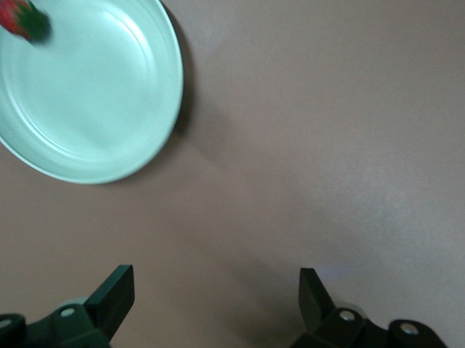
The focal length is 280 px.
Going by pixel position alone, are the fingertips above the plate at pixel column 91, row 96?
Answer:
no
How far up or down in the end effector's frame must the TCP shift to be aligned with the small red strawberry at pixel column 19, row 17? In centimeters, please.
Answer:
up by 18.9 cm
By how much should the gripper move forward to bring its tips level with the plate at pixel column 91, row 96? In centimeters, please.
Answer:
11.6 cm
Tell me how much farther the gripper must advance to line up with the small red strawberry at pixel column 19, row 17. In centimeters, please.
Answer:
8.8 cm
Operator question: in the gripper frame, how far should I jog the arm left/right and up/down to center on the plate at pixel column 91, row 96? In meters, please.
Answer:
left by 0.128 m, then up by 0.131 m
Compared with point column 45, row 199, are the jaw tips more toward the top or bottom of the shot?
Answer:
bottom
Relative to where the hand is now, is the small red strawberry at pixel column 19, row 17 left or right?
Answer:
left
